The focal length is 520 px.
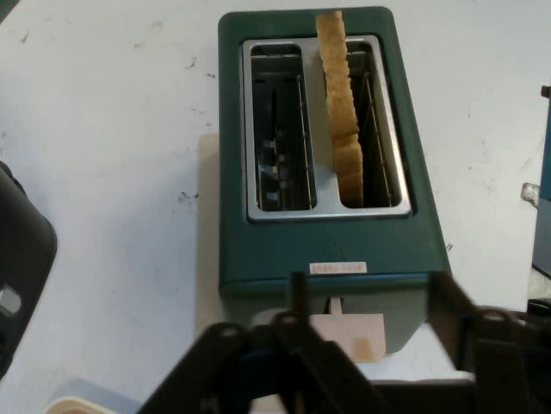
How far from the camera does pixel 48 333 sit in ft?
1.37

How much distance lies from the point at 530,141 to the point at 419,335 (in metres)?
0.23

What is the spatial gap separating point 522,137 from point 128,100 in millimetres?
392

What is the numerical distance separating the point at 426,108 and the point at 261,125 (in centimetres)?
20.6

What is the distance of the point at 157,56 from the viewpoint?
22.10 inches

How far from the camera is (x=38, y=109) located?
1.725ft

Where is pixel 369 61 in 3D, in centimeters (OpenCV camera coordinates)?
(6.4, -9.9, 35.9)

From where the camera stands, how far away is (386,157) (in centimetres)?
32.4

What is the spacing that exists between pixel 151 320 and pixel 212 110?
0.718ft

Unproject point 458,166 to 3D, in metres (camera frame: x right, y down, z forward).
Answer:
(0.173, -0.038, 0.497)

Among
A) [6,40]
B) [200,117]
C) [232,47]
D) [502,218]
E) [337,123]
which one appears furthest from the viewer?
[6,40]

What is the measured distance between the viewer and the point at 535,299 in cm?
43.4

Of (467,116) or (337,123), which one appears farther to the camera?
(467,116)

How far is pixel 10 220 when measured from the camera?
0.38 metres

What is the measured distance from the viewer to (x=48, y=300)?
1.412ft

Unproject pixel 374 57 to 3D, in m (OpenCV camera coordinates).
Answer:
(0.066, -0.100, 0.352)

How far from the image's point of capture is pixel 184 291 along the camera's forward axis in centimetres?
43.4

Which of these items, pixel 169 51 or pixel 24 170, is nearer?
pixel 24 170

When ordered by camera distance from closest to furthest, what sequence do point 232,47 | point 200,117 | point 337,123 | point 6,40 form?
point 337,123 → point 232,47 → point 200,117 → point 6,40

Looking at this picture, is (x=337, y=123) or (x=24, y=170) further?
(x=24, y=170)

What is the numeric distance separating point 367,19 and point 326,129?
0.326 feet

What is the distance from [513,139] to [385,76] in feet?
0.75

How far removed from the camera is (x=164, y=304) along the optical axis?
1.406 ft
